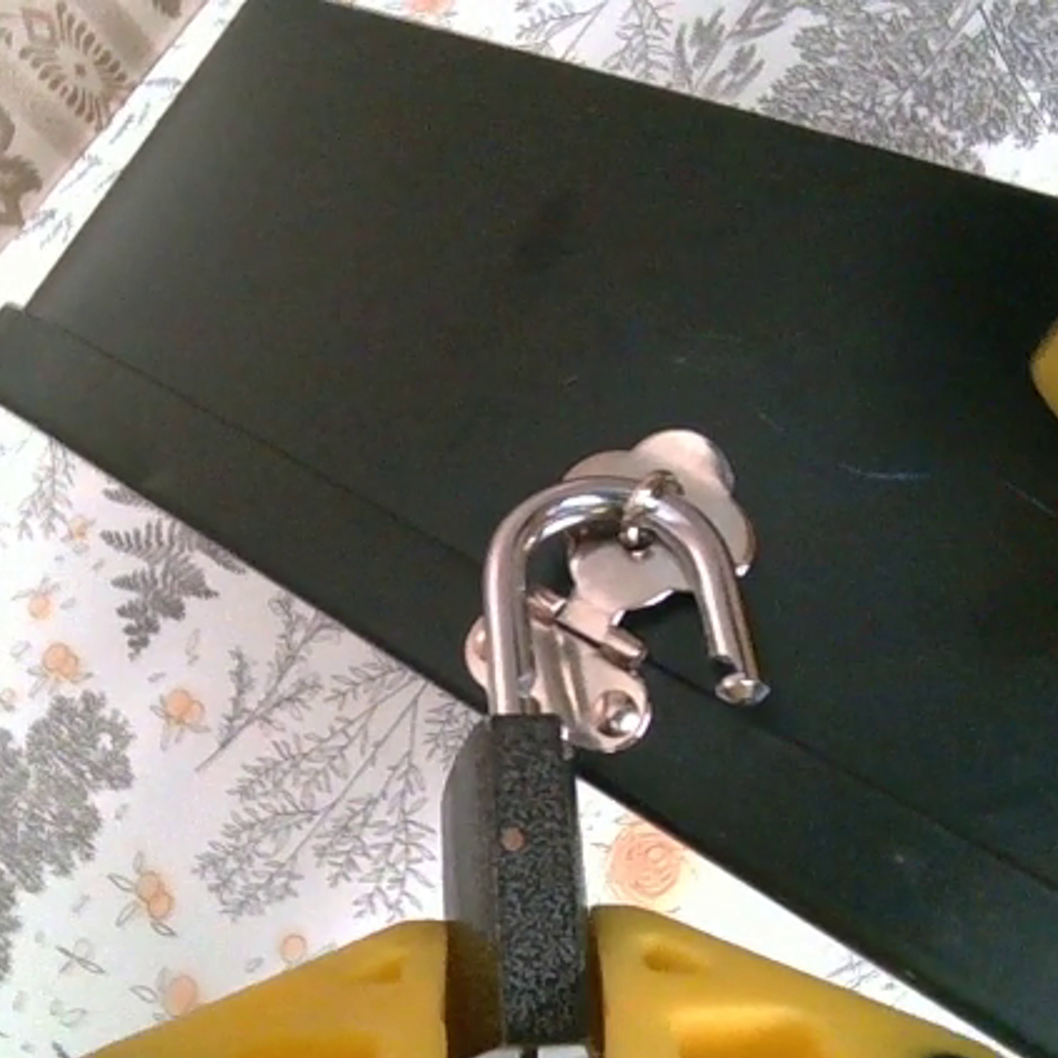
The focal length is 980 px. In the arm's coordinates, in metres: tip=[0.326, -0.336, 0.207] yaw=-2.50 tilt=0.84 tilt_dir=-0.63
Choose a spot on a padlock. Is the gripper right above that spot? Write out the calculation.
Padlock: pixel (521, 1001)
Where the gripper would land: (522, 958)
Offset right in the image ≈ 0.005 m
Offset up in the image ≈ -0.003 m
Image right, in the arm's axes = (cos(yaw), sin(yaw)) = (cos(-2.50), sin(-2.50)) = (-0.801, -0.598)
Image up, in the arm's axes = (-sin(yaw), cos(yaw)) = (0.598, -0.801)
Move = offset right · image right + offset up · image up = 0.005 · (-0.801, -0.598) + (-0.003) · (0.598, -0.801) = (-0.006, -0.001) m
New position = tip + move = (0.326, -0.336) + (-0.006, -0.001) = (0.320, -0.337) m
Length of the move = √((-0.006)² + (-0.001)²) = 0.006 m
Lined up (within 0.02 m)? 0.006 < 0.02, so yes
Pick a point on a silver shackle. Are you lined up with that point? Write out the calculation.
Silver shackle: pixel (591, 501)
Where the gripper would land: (522, 958)
Offset right in the image ≈ 0.009 m
Offset up in the image ≈ 0.047 m
Image right, in the arm's axes = (cos(yaw), sin(yaw)) = (cos(-2.50), sin(-2.50)) = (-0.801, -0.598)
Image up, in the arm's axes = (-sin(yaw), cos(yaw)) = (0.598, -0.801)
Move = offset right · image right + offset up · image up = 0.009 · (-0.801, -0.598) + 0.047 · (0.598, -0.801) = (0.021, -0.043) m
New position = tip + move = (0.326, -0.336) + (0.021, -0.043) = (0.347, -0.379) m
Length of the move = √(0.021² + (-0.043)²) = 0.048 m
Lined up (within 0.02 m)? 0.048 ≥ 0.02, so no
